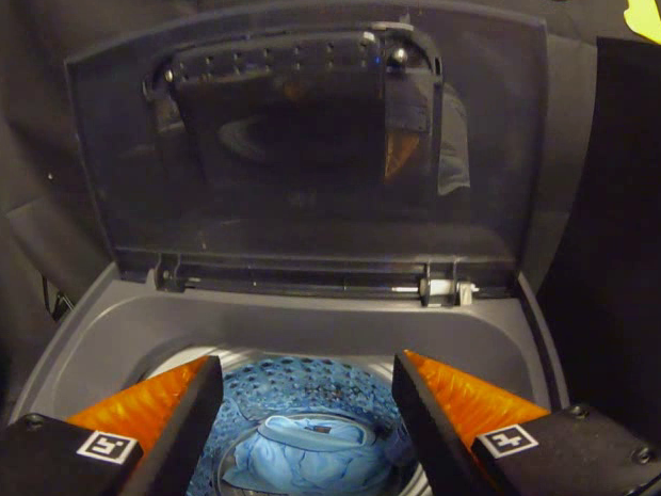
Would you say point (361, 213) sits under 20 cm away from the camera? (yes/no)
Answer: No
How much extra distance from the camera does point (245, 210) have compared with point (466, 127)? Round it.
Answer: About 5 cm
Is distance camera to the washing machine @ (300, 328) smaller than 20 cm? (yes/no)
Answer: No
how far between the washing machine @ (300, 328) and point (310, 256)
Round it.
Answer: About 7 cm
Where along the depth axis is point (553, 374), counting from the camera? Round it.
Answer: About 17 cm
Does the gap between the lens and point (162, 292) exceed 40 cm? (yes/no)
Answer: No
